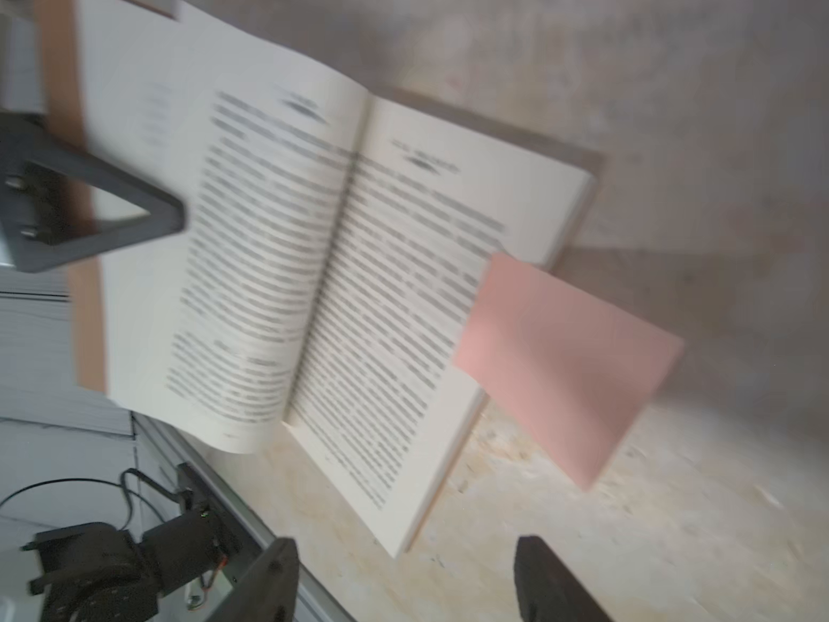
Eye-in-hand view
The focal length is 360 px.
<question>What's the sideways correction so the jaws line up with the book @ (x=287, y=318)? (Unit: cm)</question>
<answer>Left 7.0 centimetres</answer>
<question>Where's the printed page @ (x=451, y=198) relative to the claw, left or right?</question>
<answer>Right</answer>
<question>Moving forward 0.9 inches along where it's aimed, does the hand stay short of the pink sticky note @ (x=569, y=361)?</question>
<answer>Yes</answer>
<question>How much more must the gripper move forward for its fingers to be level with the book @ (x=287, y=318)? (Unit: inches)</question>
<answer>4.9 inches</answer>
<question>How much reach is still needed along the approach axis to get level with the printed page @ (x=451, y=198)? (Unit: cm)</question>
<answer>10.7 centimetres</answer>
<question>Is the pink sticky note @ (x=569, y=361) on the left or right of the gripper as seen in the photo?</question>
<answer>Right</answer>
